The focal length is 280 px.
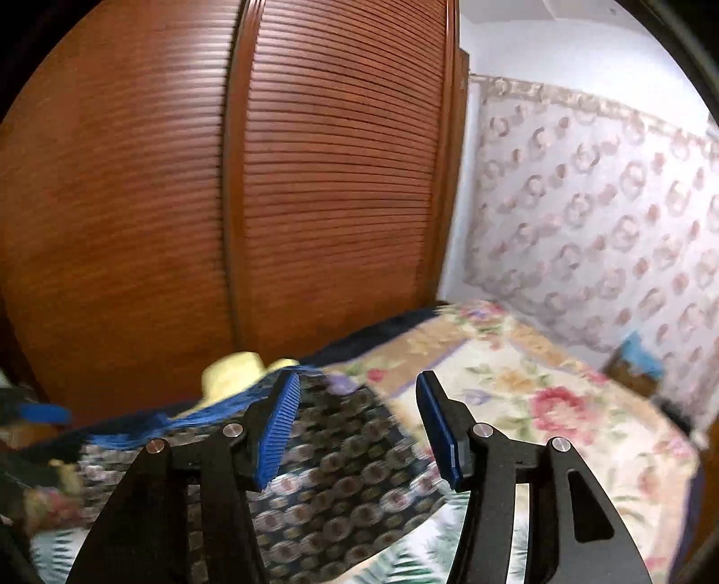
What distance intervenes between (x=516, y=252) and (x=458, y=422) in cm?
139.5

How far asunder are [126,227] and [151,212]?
53mm

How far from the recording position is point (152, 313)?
414 millimetres

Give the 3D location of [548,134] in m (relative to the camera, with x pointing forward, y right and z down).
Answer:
(0.870, 0.864, -0.777)

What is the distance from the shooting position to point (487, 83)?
97.4 centimetres

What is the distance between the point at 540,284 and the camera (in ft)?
3.799

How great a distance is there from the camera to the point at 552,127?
83.8 centimetres

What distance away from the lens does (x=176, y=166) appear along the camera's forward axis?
1.139 ft

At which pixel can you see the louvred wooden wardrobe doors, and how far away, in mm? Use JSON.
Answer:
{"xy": [224, 202], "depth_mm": 426}

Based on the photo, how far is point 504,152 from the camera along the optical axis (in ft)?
3.543

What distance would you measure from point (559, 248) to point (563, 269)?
0.102m

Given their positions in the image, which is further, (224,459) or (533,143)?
(533,143)

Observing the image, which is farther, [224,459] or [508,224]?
[508,224]

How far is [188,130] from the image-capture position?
12.96 inches

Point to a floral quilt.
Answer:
(539, 395)

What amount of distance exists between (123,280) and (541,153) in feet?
5.003

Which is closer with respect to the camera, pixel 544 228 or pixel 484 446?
pixel 484 446

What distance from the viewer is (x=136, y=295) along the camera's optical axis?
1.259 feet

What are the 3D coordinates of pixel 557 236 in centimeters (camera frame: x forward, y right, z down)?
(102.0, 91.4, -31.6)
